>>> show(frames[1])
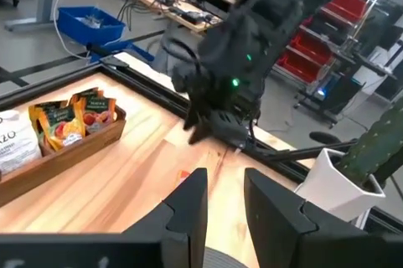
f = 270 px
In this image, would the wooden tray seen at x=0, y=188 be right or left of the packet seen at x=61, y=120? left
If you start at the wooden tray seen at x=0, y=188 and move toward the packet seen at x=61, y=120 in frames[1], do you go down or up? up
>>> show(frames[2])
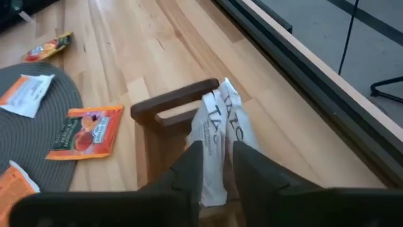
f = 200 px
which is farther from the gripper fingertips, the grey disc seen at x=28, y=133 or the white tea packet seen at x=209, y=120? the grey disc
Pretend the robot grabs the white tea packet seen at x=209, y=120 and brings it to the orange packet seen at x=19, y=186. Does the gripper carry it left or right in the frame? left
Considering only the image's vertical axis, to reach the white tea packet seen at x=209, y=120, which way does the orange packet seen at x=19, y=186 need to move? up
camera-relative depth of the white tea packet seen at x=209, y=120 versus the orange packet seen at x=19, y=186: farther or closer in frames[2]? closer
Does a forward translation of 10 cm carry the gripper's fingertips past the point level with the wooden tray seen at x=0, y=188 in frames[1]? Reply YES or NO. NO
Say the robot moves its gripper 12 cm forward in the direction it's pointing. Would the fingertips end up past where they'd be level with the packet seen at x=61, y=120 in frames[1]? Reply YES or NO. NO
